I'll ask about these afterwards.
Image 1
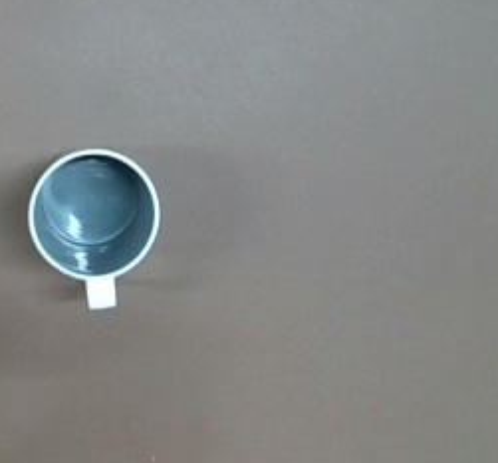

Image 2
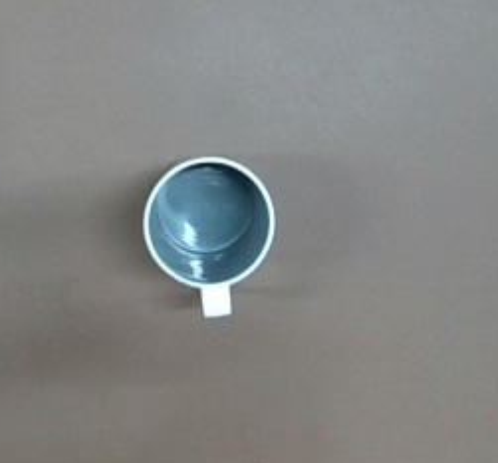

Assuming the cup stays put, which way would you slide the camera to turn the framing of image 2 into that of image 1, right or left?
right

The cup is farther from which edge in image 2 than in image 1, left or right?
left

